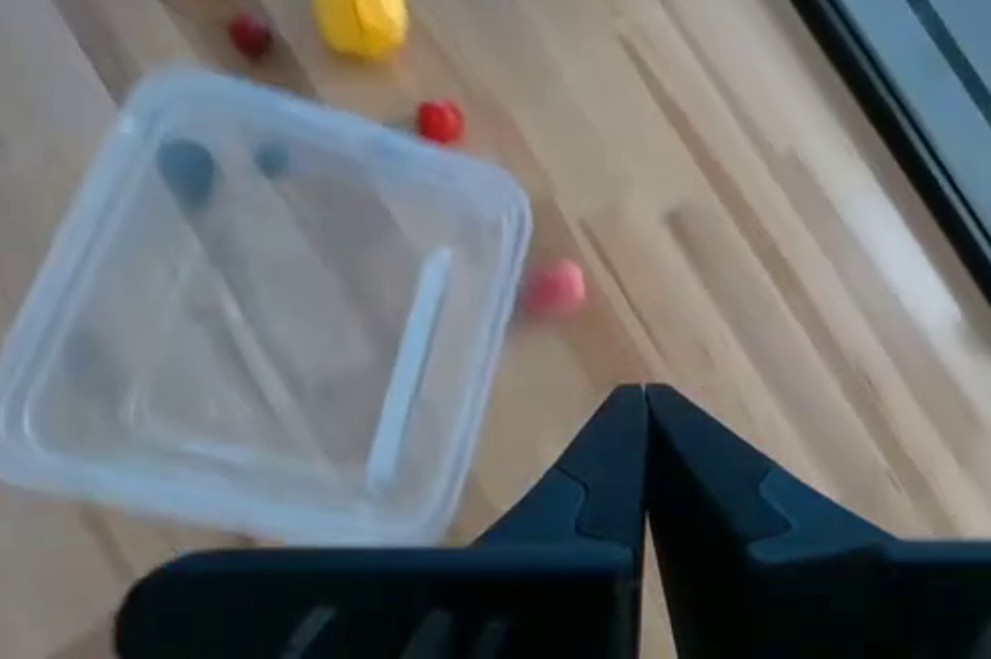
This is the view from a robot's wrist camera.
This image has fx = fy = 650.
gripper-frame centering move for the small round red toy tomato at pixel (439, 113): Left: 8.8cm / up: 2.6cm.
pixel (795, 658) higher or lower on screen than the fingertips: Lower.
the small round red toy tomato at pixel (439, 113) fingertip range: 28.8cm.
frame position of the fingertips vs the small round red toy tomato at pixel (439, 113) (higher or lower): Lower.
